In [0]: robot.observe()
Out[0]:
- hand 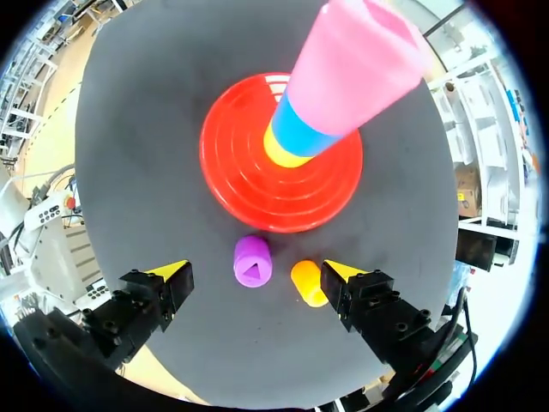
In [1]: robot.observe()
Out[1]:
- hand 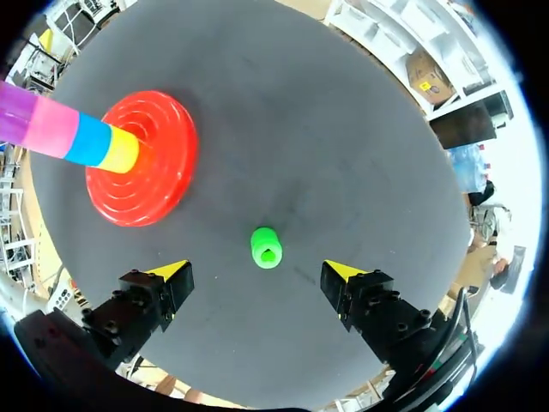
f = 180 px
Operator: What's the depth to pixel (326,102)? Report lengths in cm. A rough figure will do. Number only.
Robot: 20
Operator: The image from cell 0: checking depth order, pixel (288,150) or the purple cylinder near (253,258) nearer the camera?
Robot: pixel (288,150)
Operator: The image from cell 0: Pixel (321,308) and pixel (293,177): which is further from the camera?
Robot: pixel (321,308)
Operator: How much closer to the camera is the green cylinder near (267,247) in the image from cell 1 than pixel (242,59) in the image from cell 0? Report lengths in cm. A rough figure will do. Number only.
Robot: 3
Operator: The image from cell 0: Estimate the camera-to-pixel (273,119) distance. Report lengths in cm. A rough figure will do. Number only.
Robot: 11
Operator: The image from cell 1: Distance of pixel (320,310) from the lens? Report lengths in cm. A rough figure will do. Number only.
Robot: 20
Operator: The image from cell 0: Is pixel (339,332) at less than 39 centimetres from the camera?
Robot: yes
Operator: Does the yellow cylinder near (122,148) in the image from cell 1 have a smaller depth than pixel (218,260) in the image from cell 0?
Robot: yes
